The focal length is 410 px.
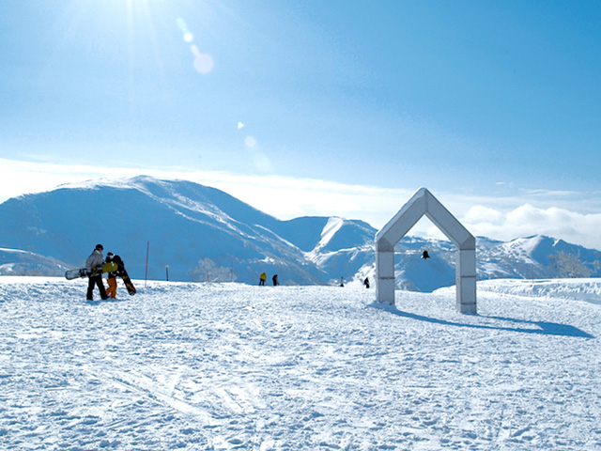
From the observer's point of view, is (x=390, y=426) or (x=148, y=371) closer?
(x=390, y=426)

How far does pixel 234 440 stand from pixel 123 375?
3.13 m

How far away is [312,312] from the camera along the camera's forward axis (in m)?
15.2

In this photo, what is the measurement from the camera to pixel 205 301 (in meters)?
17.9

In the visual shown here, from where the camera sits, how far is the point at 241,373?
23.9 feet

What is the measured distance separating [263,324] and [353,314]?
4.50 m

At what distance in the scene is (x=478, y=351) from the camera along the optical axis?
31.1 ft

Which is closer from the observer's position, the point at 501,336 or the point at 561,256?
the point at 501,336

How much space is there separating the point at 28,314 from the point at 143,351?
616 cm

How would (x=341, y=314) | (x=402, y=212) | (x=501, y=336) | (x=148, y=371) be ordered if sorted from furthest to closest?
(x=402, y=212) > (x=341, y=314) > (x=501, y=336) > (x=148, y=371)

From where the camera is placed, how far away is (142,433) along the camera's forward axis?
15.6ft

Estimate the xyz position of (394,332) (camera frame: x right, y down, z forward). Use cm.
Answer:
(270, 305, 1173)

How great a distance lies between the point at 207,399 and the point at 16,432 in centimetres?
227

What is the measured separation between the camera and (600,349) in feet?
33.2

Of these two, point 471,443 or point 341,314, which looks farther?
point 341,314

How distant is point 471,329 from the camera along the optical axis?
13.0 meters

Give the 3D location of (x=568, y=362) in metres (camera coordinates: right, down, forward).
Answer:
(5.67, 2.89, 8.67)

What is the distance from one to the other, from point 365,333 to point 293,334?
206 centimetres

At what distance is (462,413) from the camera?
560 centimetres

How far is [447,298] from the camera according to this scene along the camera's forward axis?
23.4 metres

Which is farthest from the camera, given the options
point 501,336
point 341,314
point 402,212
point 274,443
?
point 402,212

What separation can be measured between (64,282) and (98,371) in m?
13.4

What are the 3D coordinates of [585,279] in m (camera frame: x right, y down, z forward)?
(19.94, 3.78, 28.69)
